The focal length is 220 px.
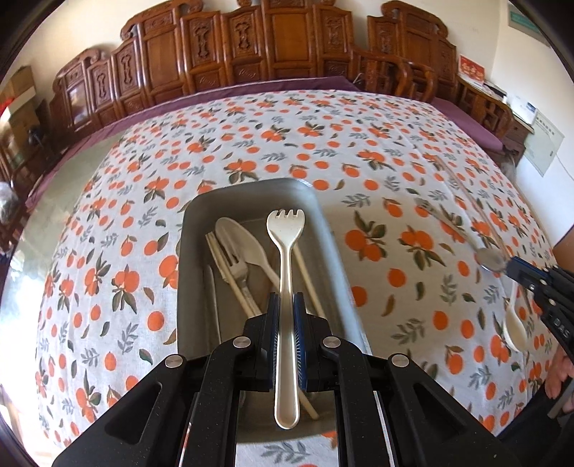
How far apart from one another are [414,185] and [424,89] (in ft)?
2.219

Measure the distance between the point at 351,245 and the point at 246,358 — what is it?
0.177 metres

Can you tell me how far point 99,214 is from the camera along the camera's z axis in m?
0.274

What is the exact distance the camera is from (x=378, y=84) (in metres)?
0.707

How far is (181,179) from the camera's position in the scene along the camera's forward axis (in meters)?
0.299

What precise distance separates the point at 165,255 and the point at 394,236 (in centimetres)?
26.2

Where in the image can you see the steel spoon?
[492,257]

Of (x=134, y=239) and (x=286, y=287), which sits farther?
(x=134, y=239)

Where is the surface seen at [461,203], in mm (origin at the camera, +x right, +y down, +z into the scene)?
(275, -64, 261)

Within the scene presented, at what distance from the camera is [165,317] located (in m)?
0.186

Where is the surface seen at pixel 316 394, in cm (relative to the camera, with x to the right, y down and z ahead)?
(2.5, 12.1, 14.8)

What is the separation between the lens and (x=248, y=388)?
0.066m

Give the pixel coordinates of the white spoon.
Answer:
(513,323)

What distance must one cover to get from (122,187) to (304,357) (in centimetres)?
40.6

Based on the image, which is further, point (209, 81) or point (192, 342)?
point (209, 81)

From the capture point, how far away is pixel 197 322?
6.45 inches

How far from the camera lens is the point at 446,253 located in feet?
0.703

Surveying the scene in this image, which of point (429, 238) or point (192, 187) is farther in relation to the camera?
point (192, 187)

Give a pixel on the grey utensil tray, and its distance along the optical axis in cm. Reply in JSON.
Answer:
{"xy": [337, 259], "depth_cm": 15.8}

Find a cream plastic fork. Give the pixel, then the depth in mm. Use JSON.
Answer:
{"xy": [286, 259], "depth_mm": 143}

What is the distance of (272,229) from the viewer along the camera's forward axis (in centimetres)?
15.7
